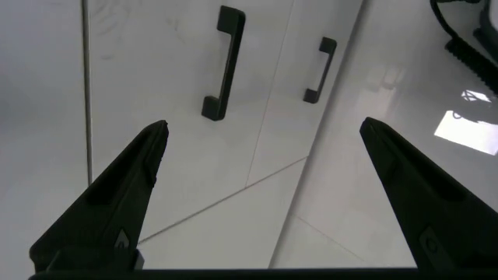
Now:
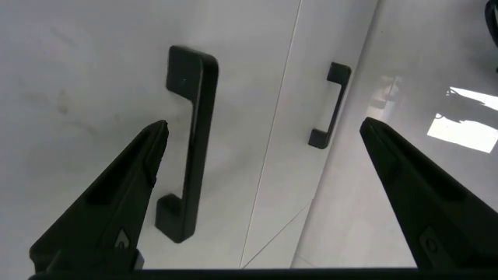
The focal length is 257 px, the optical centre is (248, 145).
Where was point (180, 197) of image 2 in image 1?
[217, 97]
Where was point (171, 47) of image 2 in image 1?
[221, 6]
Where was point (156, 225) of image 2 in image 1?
[201, 114]
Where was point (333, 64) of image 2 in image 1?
[324, 38]
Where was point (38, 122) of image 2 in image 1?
[169, 29]
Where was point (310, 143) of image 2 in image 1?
[304, 99]
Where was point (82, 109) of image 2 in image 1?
[185, 27]
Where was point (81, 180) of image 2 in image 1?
[178, 64]
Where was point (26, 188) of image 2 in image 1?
[160, 60]
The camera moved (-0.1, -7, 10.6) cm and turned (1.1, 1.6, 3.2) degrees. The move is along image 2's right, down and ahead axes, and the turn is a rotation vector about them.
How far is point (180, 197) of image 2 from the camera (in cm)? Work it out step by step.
Match in image 1: (217, 97)
Lens distortion: small
Without the rotation = (217, 97) rotated by (-1.1, -1.6, -3.2) degrees = (207, 104)
Shift in y = 104 − 197 = -93 px
Pixels from centre = 104 − 145 = -41 px
Depth = (focal length × move down − pixels from centre × move ahead) / shift = (257 × (-7) − (-41) × 10.6) / (-93) = (-1799 − (-434.6)) / (-93) = -1364.4 / (-93) = 14.7 cm
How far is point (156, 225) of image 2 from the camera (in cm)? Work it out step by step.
Match in image 1: (201, 114)
Lens distortion: small
Without the rotation = (201, 114) rotated by (-1.1, -1.6, -3.2) degrees = (192, 122)
Shift in y = 122 − 225 = -103 px
Pixels from centre = 122 − 145 = -23 px
Depth = (focal length × move down − pixels from centre × move ahead) / shift = (257 × (-7) − (-23) × 10.6) / (-103) = (-1799 − (-243.8)) / (-103) = -1555.2 / (-103) = 15.1 cm
